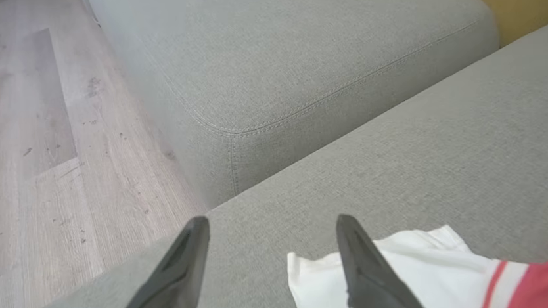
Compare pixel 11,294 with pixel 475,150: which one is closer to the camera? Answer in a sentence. Pixel 475,150 is closer to the camera.
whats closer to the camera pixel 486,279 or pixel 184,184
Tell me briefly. Going with pixel 486,279.
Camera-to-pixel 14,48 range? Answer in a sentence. Pixel 14,48 sits about 160.6 cm away.
